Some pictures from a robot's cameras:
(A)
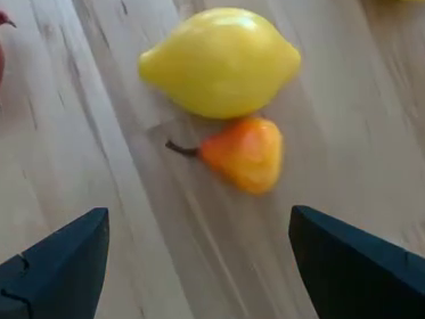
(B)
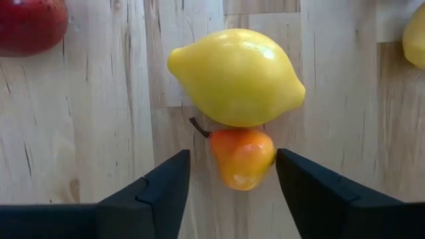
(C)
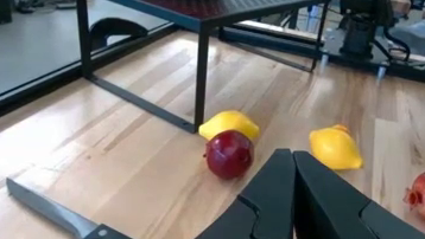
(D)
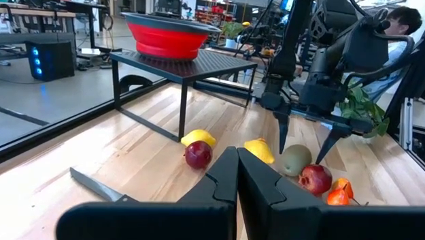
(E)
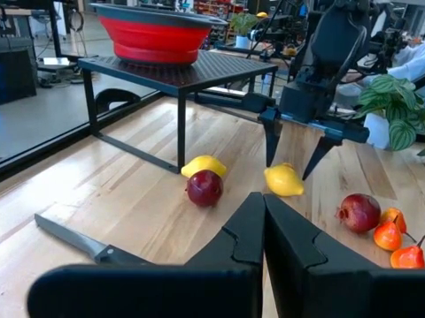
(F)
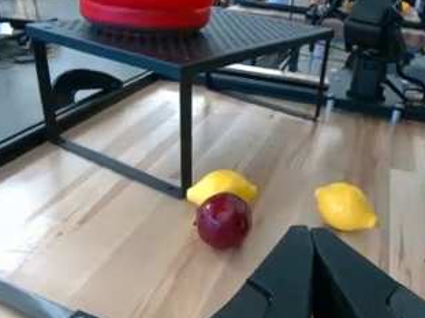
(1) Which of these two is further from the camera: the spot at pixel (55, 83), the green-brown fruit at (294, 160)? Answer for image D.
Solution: That would be the spot at pixel (55, 83).
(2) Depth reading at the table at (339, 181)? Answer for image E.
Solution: Depth: 46.8 centimeters.
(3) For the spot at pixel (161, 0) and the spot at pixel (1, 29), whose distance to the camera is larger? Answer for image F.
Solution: The spot at pixel (1, 29), it's more distant.
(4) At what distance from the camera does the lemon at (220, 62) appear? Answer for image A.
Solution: Looks like 14.1 centimeters.
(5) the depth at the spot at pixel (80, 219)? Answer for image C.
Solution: I'd say 32.0 centimeters.
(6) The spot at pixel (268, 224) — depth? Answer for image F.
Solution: Approximately 41.9 centimeters.
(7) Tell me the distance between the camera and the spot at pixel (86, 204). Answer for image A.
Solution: The spot at pixel (86, 204) sits about 15.9 centimeters away.
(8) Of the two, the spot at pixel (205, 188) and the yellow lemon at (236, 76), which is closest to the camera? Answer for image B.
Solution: The yellow lemon at (236, 76) is in front.
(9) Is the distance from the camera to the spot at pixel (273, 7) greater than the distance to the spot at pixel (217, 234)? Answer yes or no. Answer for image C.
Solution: Yes.
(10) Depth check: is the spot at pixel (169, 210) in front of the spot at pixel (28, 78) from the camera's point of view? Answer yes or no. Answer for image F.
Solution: Yes.
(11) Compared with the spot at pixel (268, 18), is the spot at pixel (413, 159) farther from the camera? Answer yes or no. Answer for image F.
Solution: No.
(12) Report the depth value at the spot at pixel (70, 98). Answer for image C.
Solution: The camera is 51.6 centimeters from the spot at pixel (70, 98).
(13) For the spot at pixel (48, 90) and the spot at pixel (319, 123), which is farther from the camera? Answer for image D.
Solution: It's the spot at pixel (48, 90).
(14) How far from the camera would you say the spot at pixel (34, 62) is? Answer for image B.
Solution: About 12.0 centimeters from the camera.
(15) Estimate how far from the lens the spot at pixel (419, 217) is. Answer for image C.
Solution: Roughly 35.1 centimeters from the viewpoint.
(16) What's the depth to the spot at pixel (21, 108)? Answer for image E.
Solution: It's about 321.4 centimeters away.
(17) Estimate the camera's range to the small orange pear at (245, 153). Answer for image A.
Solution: I'd estimate 15.1 centimeters.
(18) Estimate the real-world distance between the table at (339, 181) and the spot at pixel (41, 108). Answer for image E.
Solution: 356.1 centimeters
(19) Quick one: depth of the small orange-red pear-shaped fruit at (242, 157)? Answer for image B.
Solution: 10.2 centimeters or so.
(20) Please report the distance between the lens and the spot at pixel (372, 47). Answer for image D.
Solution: I'd say 31.1 centimeters.
